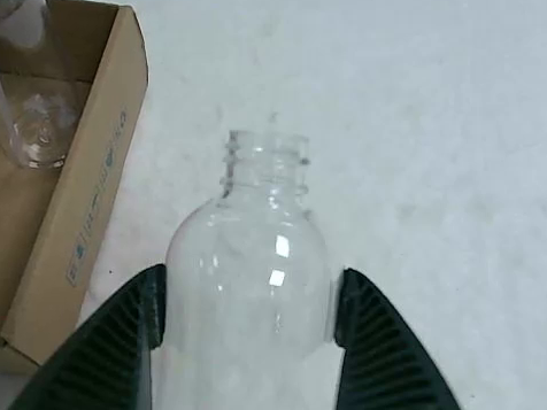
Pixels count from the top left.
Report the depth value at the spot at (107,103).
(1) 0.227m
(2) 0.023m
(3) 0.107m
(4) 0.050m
(1)
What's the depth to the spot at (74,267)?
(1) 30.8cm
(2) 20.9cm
(2)
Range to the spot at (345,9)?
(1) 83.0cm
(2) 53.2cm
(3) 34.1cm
(3)
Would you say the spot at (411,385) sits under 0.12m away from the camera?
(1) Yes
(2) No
(1)
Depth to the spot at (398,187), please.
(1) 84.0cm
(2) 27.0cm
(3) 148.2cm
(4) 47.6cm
(2)
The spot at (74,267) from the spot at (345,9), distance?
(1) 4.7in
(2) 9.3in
(2)
